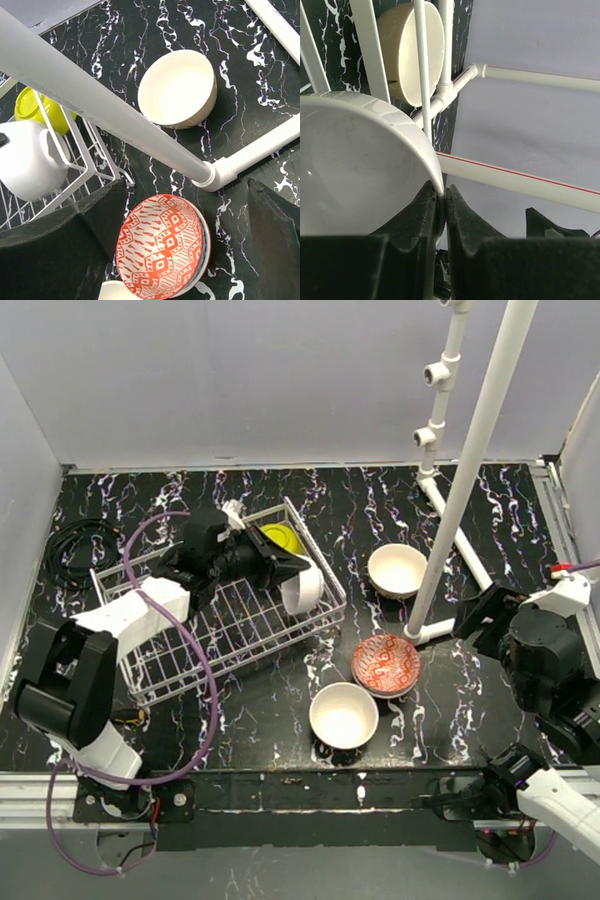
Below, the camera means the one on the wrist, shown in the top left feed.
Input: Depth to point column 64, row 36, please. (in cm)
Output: 68.5 cm
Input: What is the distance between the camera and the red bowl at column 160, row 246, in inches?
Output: 14.7 in
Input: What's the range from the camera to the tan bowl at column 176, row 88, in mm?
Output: 424 mm
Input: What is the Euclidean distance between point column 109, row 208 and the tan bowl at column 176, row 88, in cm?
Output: 32.5 cm
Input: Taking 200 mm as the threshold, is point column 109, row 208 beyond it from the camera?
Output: no
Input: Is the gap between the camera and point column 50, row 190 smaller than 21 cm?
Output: no
